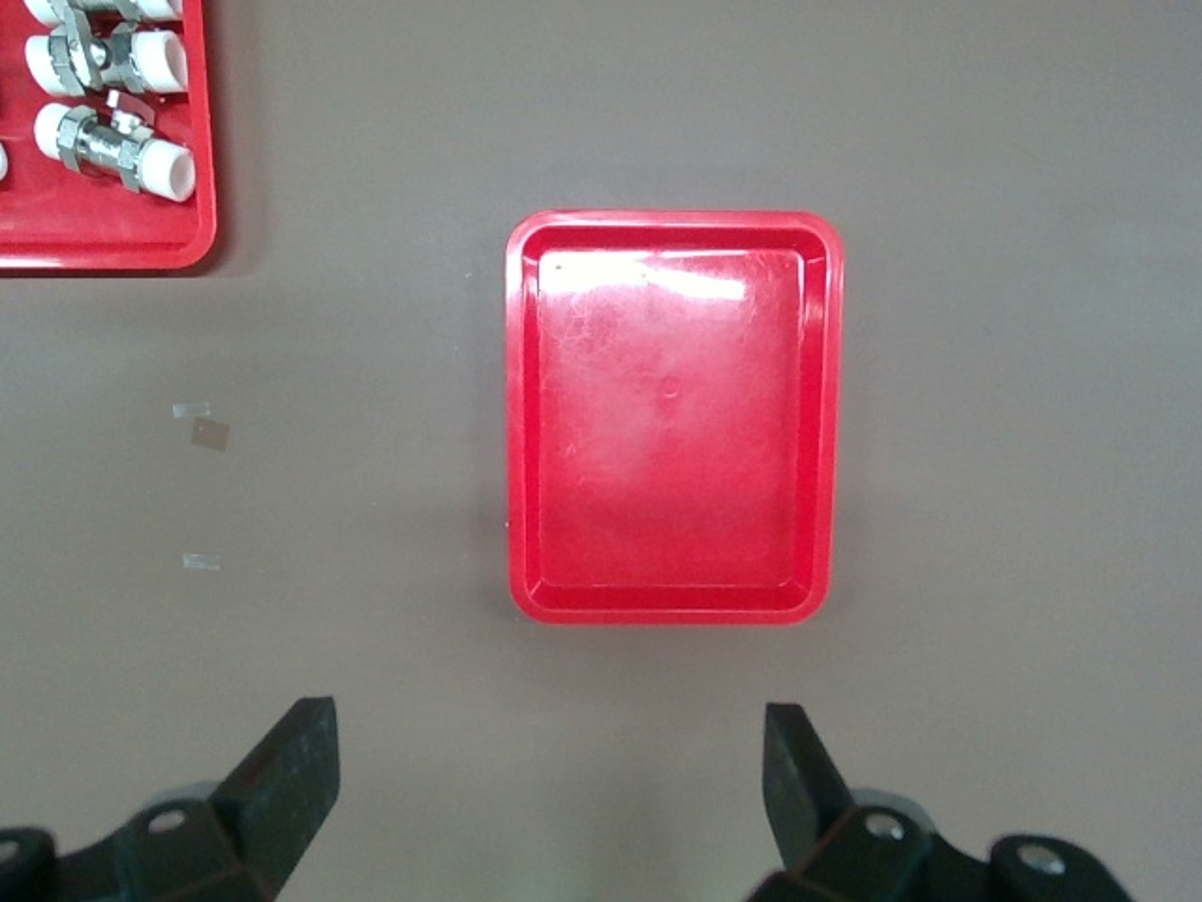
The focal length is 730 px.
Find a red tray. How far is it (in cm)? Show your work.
Location: (673, 356)
Opposite edges: (675, 213), (675, 622)
Apparent span = 622 − 213 = 409 px
Physical span ≈ 32.6 cm
Distance from the camera = focal length × physical span ÷ apparent span = 730 × 32.6 ÷ 409 = 58.2 cm
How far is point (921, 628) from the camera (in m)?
0.630
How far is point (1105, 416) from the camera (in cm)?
60.5
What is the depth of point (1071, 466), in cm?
61.1
